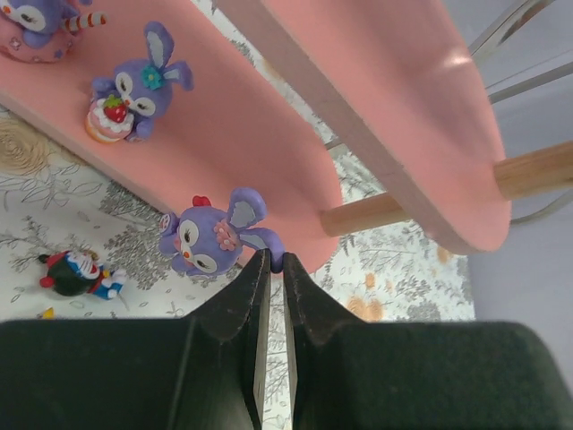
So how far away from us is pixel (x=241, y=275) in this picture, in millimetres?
114 mm

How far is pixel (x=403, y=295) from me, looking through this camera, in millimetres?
499 mm

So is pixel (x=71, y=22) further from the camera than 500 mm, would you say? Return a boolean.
false

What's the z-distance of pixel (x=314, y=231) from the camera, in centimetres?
35.6 cm

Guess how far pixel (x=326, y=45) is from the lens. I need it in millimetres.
133 mm

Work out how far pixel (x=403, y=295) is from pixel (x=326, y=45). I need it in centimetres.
43.6 cm

